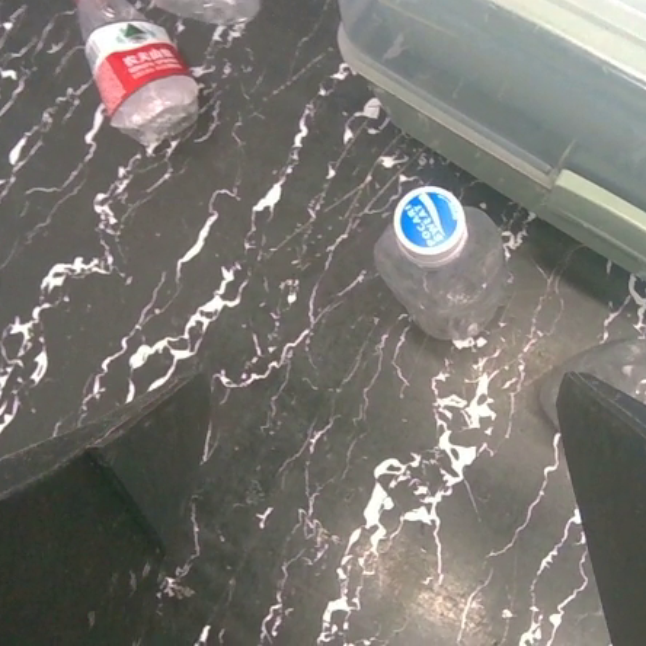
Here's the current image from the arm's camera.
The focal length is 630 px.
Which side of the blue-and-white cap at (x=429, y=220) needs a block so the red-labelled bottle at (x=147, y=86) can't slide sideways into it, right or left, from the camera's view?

left

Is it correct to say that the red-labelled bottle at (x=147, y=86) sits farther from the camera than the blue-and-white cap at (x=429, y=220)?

yes

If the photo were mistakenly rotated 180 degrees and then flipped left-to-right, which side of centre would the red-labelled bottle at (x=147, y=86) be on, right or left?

left

